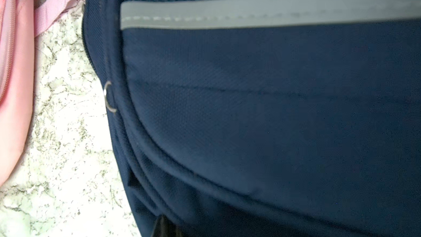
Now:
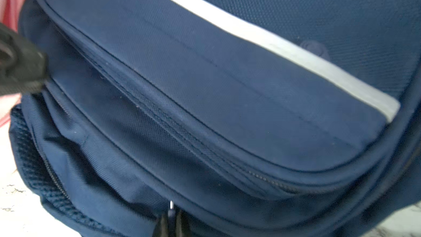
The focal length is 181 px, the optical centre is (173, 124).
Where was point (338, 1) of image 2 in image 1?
out of view
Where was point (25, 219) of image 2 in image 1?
[27, 219]
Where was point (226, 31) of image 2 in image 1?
out of view
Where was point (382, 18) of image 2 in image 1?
out of view
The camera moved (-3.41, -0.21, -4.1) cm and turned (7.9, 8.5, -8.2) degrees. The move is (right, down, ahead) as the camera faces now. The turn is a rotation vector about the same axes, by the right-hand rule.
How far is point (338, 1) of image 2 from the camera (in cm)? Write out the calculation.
Match in image 1: out of view, so can't triangulate
Depth by eye: about 10.0 cm
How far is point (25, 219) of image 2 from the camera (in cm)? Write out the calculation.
Match in image 1: (27, 219)
Lens distortion: small, but non-square pixels can throw off triangulation
Depth by eye: about 19.2 cm
